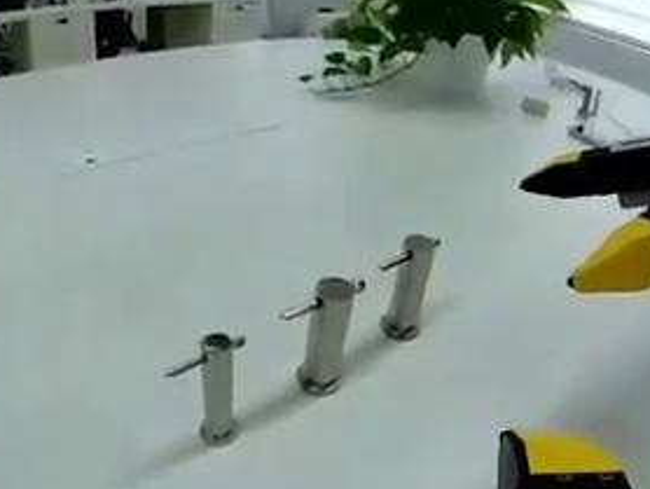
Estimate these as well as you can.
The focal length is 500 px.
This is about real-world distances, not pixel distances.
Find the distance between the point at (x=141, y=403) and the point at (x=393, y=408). 136 mm.
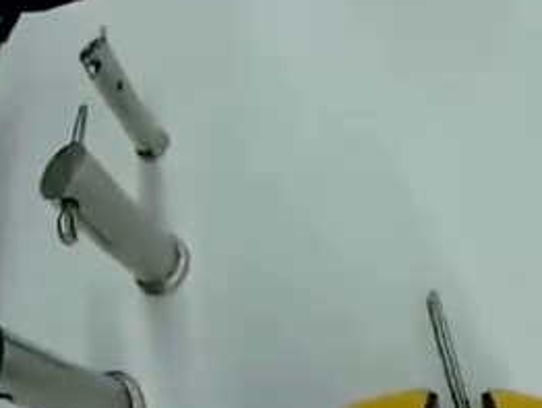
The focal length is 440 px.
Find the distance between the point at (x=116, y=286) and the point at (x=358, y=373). 107 mm.
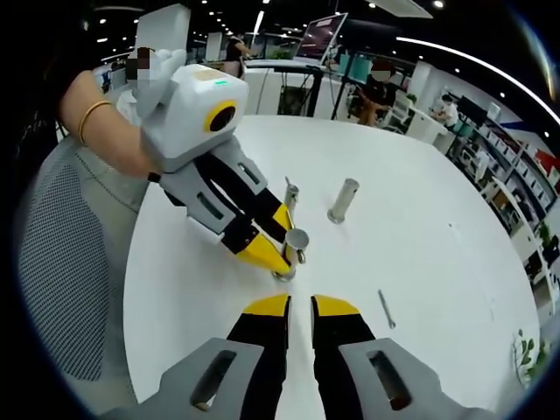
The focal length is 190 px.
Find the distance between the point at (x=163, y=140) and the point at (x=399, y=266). 291 mm.
